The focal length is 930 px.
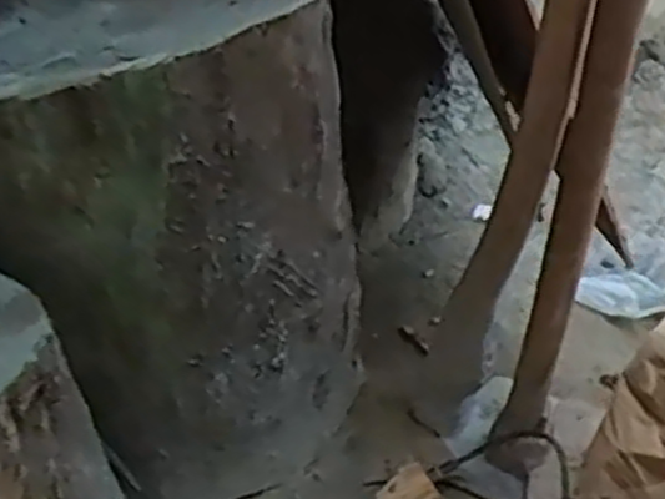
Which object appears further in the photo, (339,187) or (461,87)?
(461,87)

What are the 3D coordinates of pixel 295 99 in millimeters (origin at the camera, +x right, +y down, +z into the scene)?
(-32, -126, 779)

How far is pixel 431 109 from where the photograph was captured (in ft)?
5.205

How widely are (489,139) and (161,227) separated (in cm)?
90.0

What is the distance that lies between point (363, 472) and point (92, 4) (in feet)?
1.873

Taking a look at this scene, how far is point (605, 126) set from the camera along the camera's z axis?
0.738 metres

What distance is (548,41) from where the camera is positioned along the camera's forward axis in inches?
28.12

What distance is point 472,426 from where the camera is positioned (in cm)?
106.1

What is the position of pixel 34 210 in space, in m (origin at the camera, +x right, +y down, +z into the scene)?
(-0.243, -0.032, 0.748)

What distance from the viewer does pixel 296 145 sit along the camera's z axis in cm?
80.2

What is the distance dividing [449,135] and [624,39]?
884 mm

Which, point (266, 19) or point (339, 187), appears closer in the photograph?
point (266, 19)

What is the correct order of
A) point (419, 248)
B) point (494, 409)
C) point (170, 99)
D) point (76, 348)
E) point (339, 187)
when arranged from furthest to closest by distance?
point (419, 248)
point (494, 409)
point (339, 187)
point (76, 348)
point (170, 99)

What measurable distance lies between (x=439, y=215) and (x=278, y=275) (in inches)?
24.56

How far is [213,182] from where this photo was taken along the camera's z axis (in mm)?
775

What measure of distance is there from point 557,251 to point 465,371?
0.168 m

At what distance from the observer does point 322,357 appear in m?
0.979

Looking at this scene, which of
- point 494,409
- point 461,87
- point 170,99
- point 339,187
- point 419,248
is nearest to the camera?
point 170,99

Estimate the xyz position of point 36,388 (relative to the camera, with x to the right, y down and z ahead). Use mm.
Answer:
(-209, 98, 649)

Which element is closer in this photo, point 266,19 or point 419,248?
point 266,19

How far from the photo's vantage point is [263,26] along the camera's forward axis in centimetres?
72.5

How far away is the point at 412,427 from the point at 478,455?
10.7 centimetres

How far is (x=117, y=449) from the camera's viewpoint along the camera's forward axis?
911 mm
